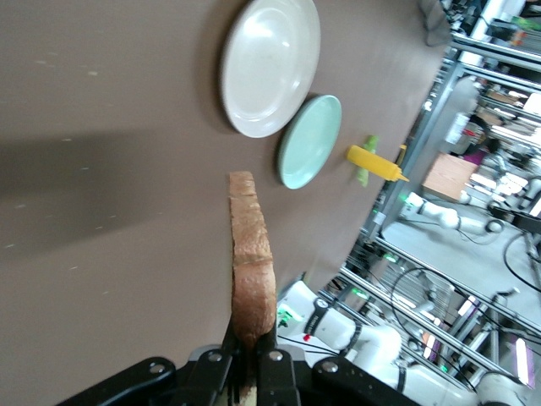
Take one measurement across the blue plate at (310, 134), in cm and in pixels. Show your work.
Real span ≈ 19.6 cm
Edge pixels: (286, 185), (331, 95)
Span in pixels = √((331 − 286)² + (185 − 95)²) = 101 px
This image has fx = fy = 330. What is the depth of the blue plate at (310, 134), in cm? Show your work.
Depth = focal length × real span ÷ span in pixels = 330 × 19.6 ÷ 101 = 64.0 cm
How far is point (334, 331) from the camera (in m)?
1.065
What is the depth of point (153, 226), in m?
0.442
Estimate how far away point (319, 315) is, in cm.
107.9
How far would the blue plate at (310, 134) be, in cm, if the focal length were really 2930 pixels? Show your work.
Depth = focal length × real span ÷ span in pixels = 2930 × 19.6 ÷ 101 = 568.6 cm
